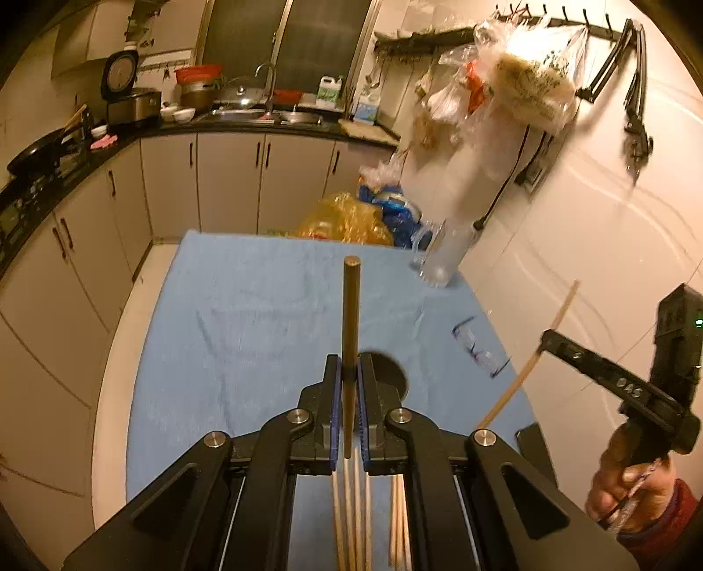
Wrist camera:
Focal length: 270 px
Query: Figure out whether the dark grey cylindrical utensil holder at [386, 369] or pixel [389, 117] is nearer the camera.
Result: The dark grey cylindrical utensil holder at [386, 369].
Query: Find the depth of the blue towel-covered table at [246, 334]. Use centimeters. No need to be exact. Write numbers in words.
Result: Forty centimetres.
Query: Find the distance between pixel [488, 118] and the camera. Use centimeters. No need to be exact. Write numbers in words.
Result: Fifty-three centimetres.
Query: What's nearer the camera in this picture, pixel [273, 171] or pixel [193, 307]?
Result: Pixel [193, 307].
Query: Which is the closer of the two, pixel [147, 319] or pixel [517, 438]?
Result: Pixel [517, 438].
